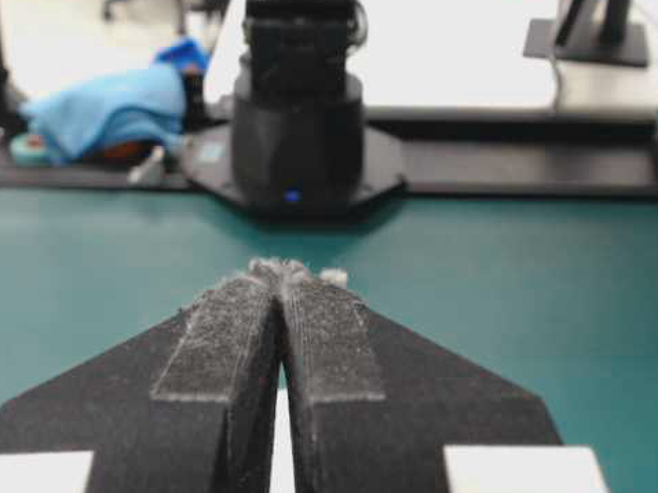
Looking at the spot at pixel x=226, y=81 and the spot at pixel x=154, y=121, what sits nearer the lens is the spot at pixel x=154, y=121.
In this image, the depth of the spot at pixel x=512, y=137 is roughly 0.96 metres.
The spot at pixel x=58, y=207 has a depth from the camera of 0.80 metres.
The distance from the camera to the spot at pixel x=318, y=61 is 0.73 metres.
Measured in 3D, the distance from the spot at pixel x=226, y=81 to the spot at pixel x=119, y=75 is 0.18 metres.
